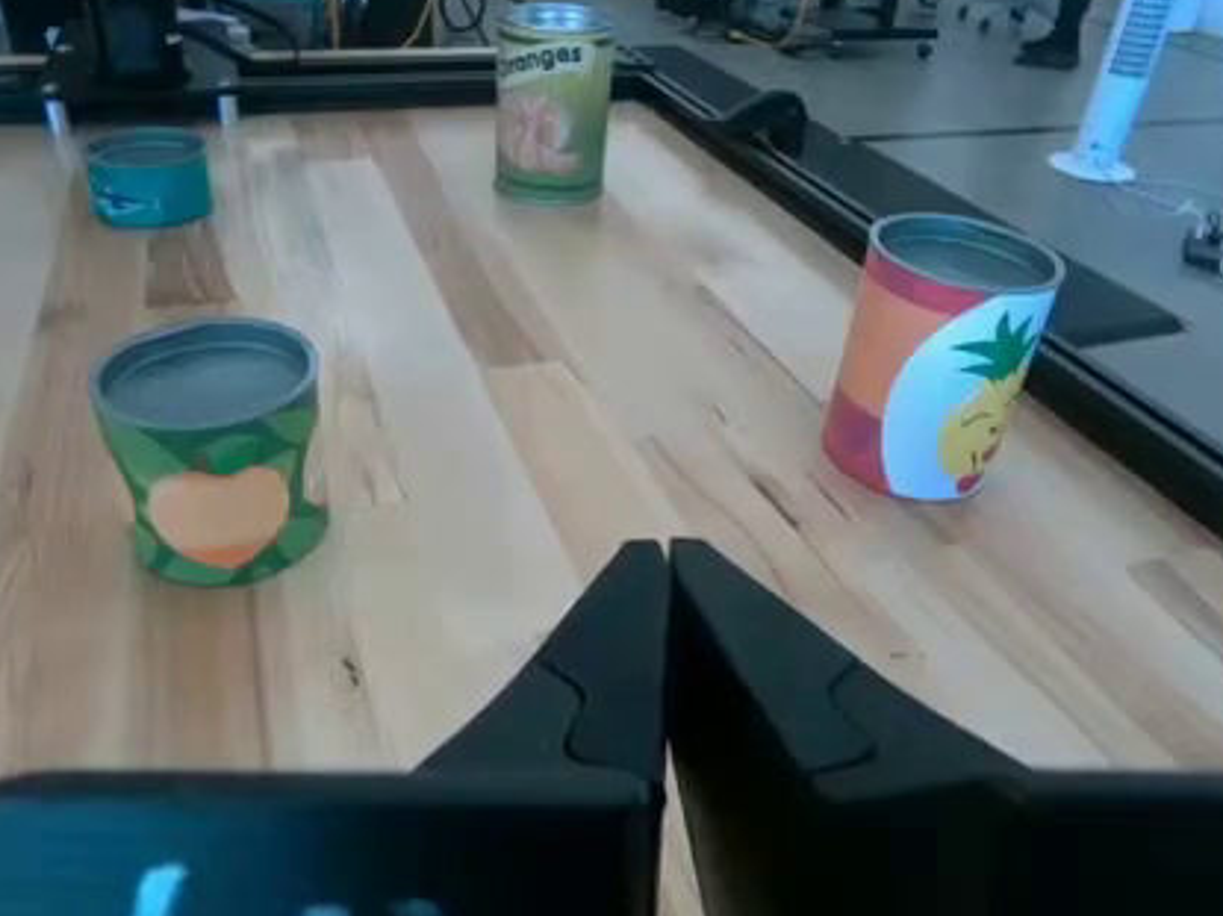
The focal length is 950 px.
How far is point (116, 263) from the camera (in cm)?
46.9
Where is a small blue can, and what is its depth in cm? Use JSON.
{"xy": [151, 184], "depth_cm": 49.6}
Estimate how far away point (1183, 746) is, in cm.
26.0
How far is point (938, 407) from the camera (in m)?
0.332
